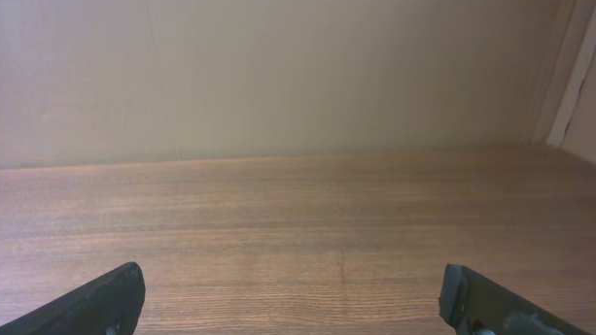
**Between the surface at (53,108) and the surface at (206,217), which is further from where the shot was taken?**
The surface at (53,108)

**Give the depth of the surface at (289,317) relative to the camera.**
30 cm

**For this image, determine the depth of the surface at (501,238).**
39 cm

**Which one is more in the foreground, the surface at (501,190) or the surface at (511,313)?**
The surface at (511,313)

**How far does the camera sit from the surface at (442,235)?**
40 cm

